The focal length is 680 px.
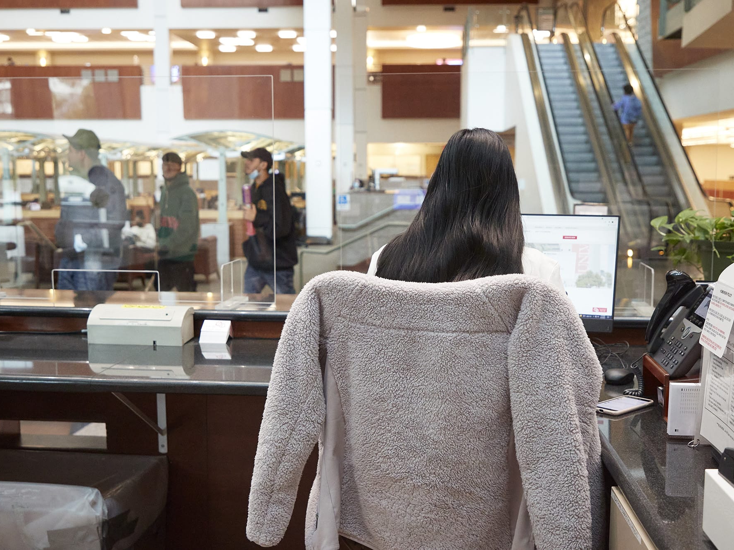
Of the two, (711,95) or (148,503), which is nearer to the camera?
(148,503)

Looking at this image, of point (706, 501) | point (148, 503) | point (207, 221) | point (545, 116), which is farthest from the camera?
point (545, 116)

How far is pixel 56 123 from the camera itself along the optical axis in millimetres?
3842

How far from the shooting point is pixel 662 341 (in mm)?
1815

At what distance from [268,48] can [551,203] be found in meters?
9.66

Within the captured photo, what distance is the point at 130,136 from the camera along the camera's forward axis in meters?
3.90

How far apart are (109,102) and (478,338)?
11.0ft

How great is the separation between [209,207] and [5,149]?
1119mm

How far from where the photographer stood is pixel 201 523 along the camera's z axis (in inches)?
103

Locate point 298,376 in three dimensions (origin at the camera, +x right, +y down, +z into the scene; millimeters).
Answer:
(-121, 179, 1199)

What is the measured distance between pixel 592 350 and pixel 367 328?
1.27 feet

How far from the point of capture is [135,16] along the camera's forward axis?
1142cm

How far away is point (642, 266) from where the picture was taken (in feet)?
11.5

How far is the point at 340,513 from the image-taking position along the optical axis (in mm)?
1314

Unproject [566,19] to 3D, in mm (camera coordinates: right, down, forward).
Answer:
(2907, -3725, 9865)

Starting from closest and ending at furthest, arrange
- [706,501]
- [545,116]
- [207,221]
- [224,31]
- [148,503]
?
[706,501] → [148,503] → [207,221] → [545,116] → [224,31]

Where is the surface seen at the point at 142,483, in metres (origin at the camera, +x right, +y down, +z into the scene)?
(-0.75, 0.70, 2.27)

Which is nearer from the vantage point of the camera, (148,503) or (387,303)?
(387,303)

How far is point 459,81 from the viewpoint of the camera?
4843mm

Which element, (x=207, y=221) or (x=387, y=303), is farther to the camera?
(x=207, y=221)

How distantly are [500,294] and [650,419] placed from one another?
82 centimetres

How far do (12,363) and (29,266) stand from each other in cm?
161

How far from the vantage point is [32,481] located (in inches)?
88.5
